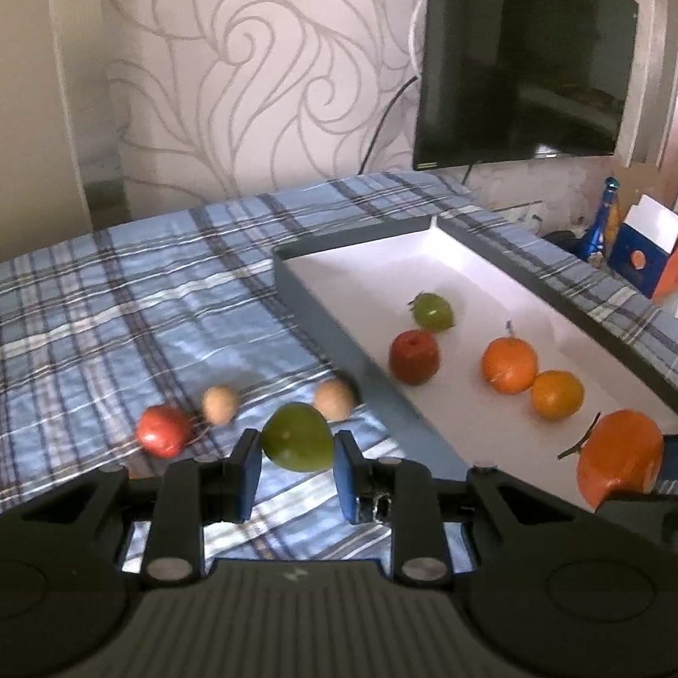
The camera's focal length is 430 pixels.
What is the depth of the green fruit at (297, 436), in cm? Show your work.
Actual size ≈ 2.5 cm
Edge pixels: (297, 403), (297, 471)
Size in pixels = 471 − 403 = 68 px
Depth = focal length × actual size / size in pixels = 430 × 2.5 / 68 = 15.8 cm
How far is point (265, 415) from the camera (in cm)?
26.3
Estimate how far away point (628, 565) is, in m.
0.05
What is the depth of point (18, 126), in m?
0.36
